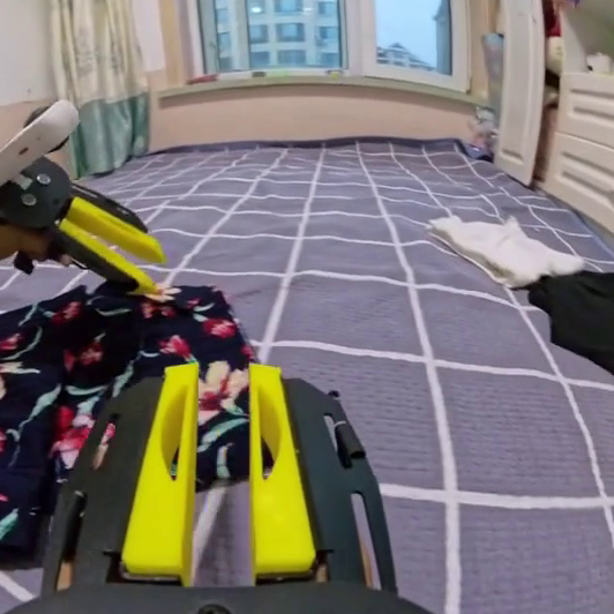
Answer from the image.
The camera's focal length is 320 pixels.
Distance of the point at (249, 324) from the lens?
Options: 24 centimetres | 49 centimetres | 12 centimetres
Answer: 49 centimetres
closest to cam between the point at (49, 375) and the point at (264, 311)?
Options: the point at (264, 311) | the point at (49, 375)
Answer: the point at (49, 375)
Camera-to-point at (435, 257) range?
Options: 41 centimetres | 70 centimetres
Answer: 70 centimetres
Find the distance between the point at (194, 88) and the camera.
Options: 93 centimetres | 190 centimetres | 22 centimetres | 45 centimetres
Answer: 190 centimetres
What's the camera depth reading for the point at (110, 106)?
Options: 172 centimetres | 111 centimetres
Answer: 172 centimetres
How far off is the point at (375, 106) from whoever took this picture?
Options: 90 centimetres | 909 centimetres | 195 centimetres | 421 centimetres
Answer: 195 centimetres
what's the real distance the point at (194, 88) to the point at (435, 257)
Options: 209 centimetres | 442 centimetres | 304 centimetres | 643 centimetres
Answer: 209 centimetres
